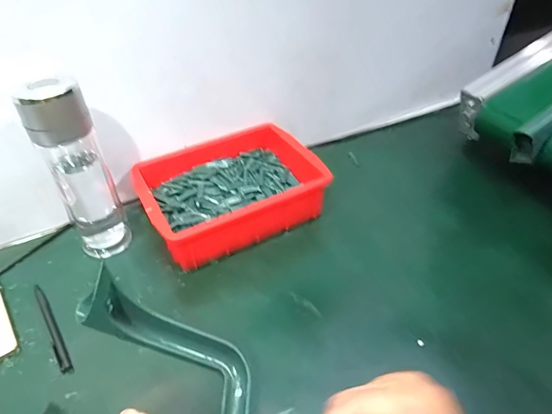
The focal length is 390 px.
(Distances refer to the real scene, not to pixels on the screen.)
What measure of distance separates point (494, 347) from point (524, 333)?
0.130ft

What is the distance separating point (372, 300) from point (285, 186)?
8.69 inches

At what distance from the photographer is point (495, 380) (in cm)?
41.0

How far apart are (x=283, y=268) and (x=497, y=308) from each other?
25.5 cm

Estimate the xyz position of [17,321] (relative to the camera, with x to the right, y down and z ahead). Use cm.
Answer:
(-30.7, 13.6, 45.0)

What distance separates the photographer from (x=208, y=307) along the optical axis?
1.531 feet

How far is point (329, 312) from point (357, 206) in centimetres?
21.6

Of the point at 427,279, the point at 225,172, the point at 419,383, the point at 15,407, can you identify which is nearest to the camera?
the point at 419,383

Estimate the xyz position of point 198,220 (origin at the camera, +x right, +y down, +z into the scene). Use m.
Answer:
(-0.112, 0.020, 0.560)

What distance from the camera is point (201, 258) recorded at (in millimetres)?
513

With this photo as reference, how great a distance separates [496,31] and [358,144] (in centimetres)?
37.7

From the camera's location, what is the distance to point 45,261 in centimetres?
53.0

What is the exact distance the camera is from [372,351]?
0.44 metres

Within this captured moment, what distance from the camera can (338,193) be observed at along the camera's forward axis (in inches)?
25.39

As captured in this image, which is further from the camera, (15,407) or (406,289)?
(406,289)

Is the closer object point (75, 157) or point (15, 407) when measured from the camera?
point (15, 407)

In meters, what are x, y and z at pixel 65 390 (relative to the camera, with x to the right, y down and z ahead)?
(-0.220, 0.191, 0.397)

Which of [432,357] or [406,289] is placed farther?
[406,289]

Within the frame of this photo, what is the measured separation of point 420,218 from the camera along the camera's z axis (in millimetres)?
622

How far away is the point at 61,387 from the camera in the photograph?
40.0 cm

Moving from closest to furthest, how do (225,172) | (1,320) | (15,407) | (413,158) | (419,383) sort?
(419,383), (15,407), (1,320), (225,172), (413,158)

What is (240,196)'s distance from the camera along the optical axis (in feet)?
1.94

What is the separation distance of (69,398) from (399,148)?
63.9 cm
